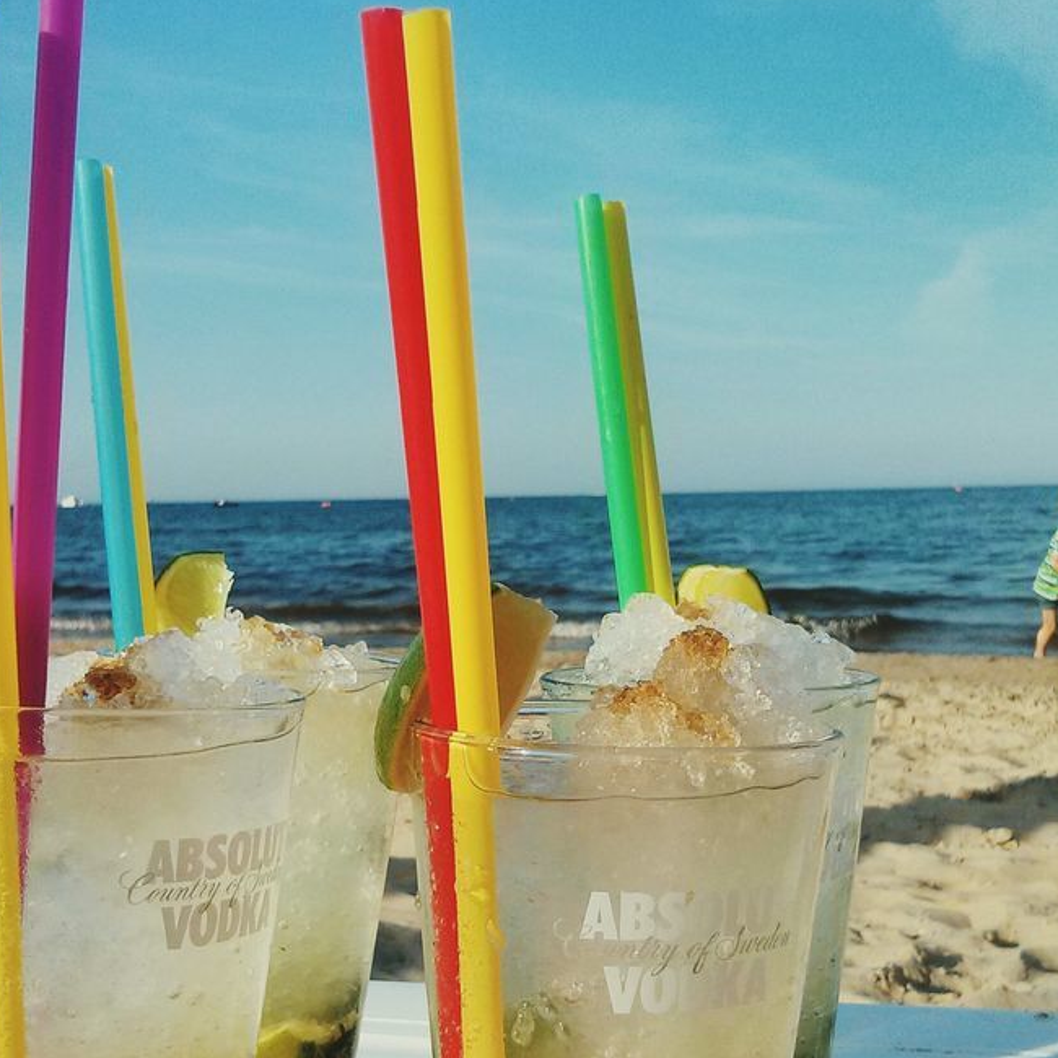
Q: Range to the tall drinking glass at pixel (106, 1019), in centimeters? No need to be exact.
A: around 43 centimeters
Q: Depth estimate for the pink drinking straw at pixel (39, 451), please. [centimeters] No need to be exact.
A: around 42 centimeters
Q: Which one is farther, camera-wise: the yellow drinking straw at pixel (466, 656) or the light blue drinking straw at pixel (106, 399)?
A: the light blue drinking straw
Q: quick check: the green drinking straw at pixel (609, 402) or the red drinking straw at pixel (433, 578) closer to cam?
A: the red drinking straw
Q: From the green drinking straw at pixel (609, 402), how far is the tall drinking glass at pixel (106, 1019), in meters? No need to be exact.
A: around 0.17 meters
